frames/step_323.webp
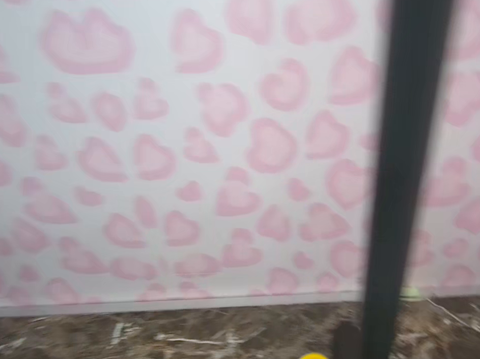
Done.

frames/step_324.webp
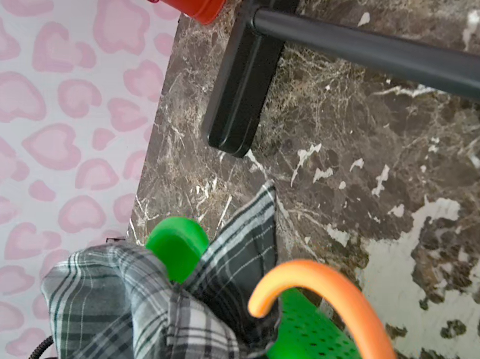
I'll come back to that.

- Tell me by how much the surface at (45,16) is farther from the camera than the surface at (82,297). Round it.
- About 37 centimeters
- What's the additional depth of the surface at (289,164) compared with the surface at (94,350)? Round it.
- About 14 centimeters
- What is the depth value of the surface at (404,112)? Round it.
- About 21 centimeters
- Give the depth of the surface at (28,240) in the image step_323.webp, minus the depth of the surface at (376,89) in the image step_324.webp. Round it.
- 36 centimeters
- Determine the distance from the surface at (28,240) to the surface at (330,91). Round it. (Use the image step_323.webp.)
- About 51 centimeters
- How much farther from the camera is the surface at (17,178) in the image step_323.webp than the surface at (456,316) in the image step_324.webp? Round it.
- 38 centimeters
